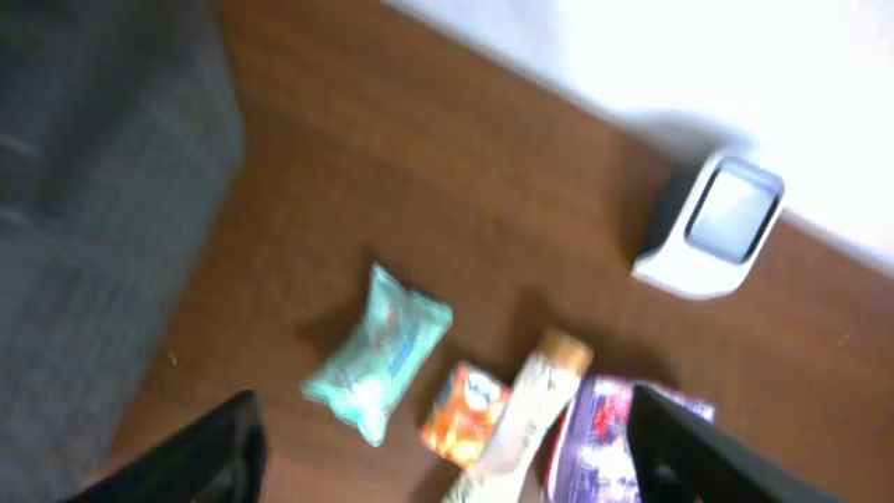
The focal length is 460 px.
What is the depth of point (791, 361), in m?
0.50
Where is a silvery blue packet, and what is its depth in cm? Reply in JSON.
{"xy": [361, 382], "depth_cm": 36.1}
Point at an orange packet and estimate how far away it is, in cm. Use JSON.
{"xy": [472, 397], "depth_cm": 39.4}
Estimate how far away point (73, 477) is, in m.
0.30
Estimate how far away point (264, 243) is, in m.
0.40
